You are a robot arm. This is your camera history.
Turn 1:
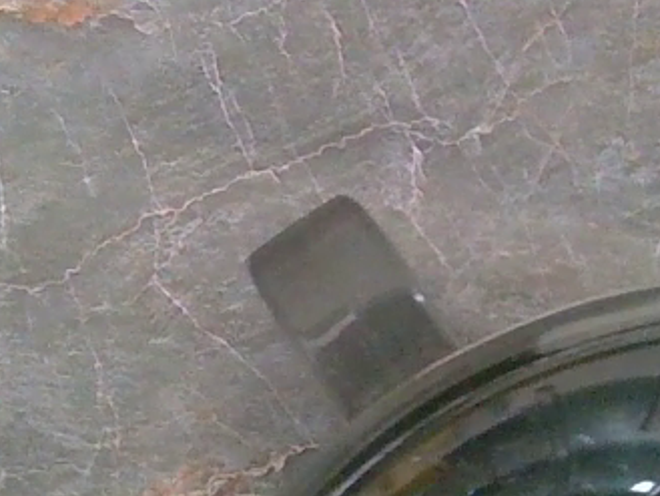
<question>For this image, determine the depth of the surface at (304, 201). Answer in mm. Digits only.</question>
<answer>149</answer>
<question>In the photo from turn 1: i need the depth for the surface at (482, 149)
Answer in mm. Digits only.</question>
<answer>149</answer>
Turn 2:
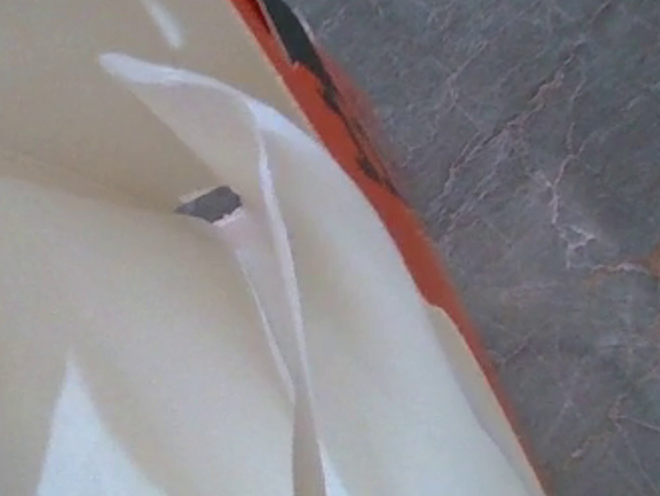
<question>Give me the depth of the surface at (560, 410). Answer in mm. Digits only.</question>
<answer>189</answer>
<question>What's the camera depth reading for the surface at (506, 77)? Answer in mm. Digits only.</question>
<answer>207</answer>
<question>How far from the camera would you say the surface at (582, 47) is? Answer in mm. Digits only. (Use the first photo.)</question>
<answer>151</answer>
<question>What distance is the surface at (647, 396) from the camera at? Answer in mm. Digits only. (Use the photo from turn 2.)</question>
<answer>187</answer>
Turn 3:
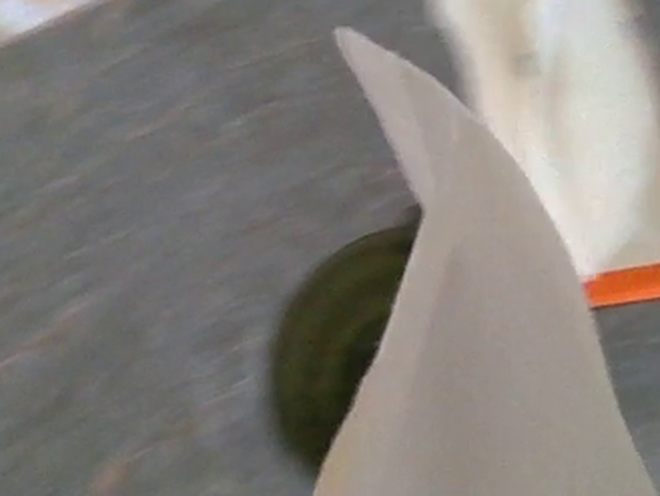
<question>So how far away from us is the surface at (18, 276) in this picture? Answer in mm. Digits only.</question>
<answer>479</answer>
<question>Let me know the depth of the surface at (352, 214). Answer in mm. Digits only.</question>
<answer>412</answer>
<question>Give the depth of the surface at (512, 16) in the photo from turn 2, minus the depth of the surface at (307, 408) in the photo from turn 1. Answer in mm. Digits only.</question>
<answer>64</answer>
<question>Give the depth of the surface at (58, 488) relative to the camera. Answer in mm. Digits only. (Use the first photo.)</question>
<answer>145</answer>
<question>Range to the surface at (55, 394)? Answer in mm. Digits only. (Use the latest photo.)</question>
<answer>430</answer>
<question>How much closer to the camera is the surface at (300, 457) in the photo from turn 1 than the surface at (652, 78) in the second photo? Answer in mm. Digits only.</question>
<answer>57</answer>
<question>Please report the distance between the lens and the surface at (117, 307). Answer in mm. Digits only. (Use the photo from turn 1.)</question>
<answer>148</answer>
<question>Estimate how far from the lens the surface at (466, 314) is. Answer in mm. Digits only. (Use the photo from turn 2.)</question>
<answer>195</answer>
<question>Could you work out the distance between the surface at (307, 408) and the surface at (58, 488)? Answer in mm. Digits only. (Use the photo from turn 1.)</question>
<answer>49</answer>
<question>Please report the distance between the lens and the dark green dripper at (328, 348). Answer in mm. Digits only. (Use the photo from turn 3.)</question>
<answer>302</answer>
